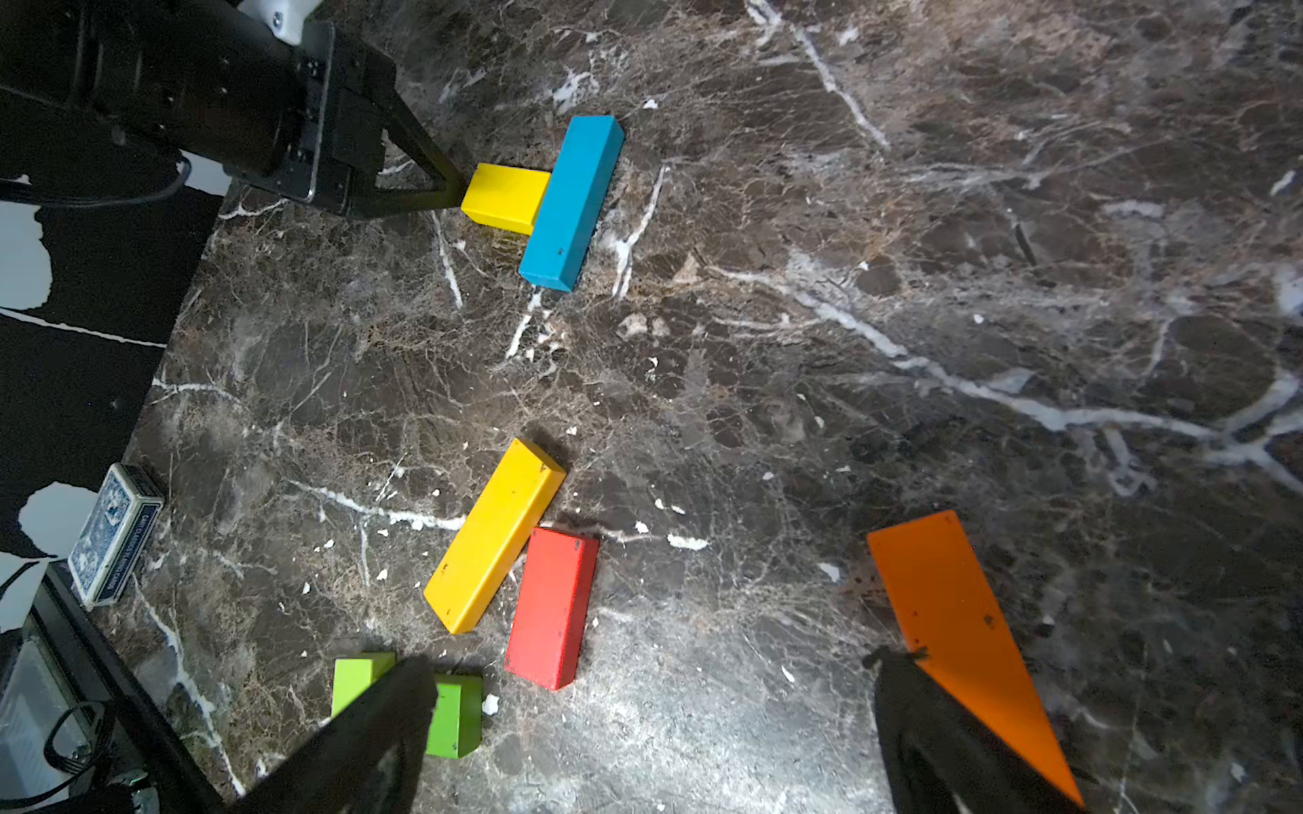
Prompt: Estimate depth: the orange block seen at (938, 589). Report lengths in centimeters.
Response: Roughly 14.9 cm.

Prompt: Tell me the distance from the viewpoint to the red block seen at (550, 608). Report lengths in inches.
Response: Approximately 8.0 in.

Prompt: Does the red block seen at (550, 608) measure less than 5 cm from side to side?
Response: Yes.

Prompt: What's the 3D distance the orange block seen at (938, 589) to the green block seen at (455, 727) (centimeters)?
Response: Estimated: 21.1 cm.

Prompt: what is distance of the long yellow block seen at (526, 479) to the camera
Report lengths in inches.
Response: Its depth is about 8.7 in.

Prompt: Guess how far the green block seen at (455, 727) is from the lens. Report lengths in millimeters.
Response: 212 mm or so.

